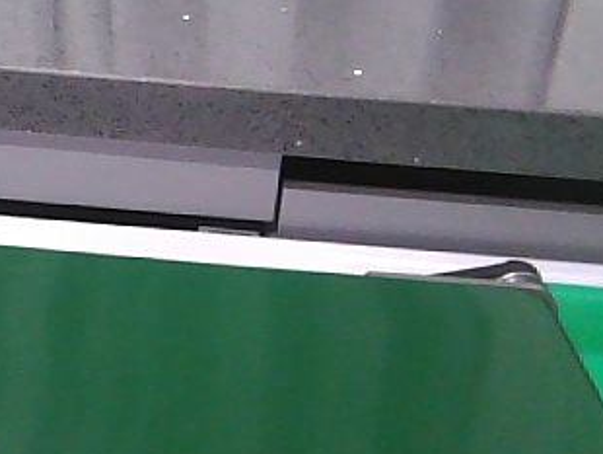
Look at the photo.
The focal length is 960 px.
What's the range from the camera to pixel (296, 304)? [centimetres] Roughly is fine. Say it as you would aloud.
thirty-eight centimetres

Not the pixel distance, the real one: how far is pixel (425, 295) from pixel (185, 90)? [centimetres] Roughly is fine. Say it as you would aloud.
twenty-two centimetres

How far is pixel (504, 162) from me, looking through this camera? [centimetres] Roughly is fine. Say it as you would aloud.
fifty-eight centimetres

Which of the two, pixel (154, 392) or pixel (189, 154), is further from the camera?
pixel (189, 154)

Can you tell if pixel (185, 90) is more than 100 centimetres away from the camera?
no

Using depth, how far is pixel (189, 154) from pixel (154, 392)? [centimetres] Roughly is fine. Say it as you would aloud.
twenty-eight centimetres

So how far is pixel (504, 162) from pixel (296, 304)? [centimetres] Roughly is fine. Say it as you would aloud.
twenty-four centimetres

